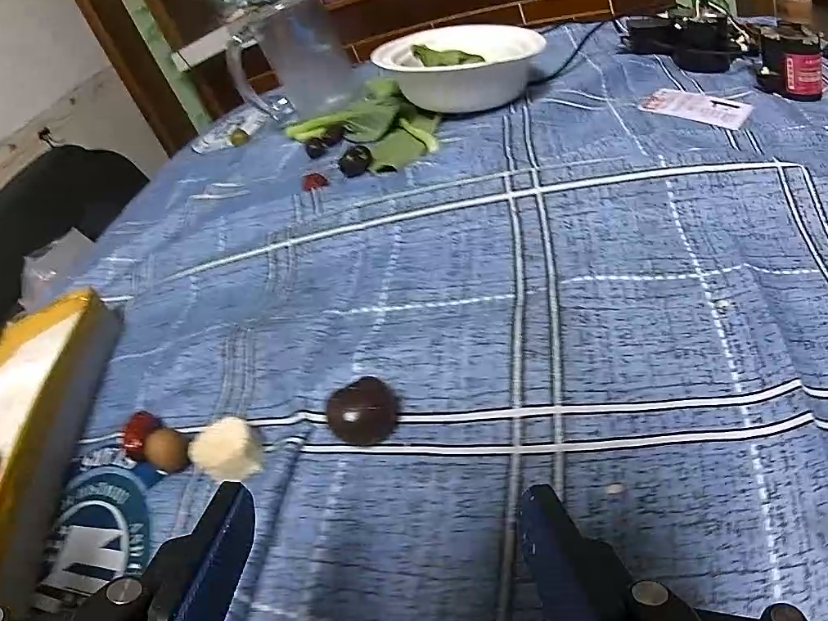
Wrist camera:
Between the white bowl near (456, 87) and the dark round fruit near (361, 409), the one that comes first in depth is the dark round fruit.
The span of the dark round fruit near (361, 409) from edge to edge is 2.9 centimeters.
